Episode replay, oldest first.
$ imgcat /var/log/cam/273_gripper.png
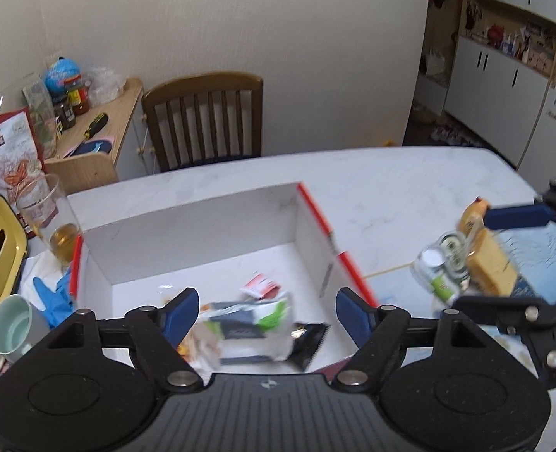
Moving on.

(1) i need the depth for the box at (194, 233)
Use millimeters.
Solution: 346 mm
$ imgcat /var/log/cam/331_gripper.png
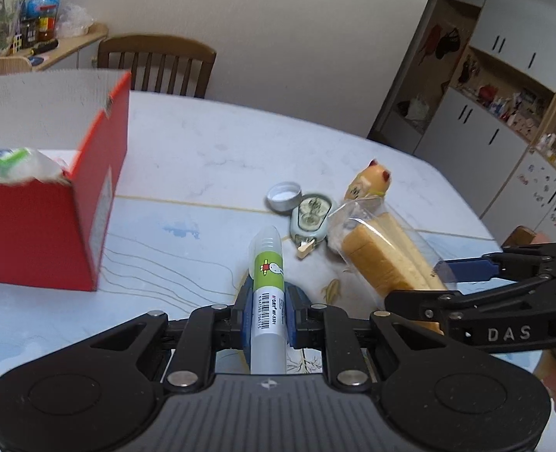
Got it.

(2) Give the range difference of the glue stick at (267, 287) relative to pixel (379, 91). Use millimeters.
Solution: -1094 mm
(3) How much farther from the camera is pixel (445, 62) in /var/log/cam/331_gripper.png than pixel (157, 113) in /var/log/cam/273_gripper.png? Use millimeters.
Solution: 1285 mm
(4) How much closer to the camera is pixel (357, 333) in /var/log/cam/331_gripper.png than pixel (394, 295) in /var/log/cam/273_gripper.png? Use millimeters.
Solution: 268 mm
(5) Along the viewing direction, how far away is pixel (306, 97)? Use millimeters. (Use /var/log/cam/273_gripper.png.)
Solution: 1169 mm
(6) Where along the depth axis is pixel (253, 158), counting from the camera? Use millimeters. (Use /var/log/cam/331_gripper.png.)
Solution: 403 mm
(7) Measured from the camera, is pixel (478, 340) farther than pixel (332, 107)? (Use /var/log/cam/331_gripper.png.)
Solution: No
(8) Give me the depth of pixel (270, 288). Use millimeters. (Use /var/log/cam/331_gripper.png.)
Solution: 145 mm
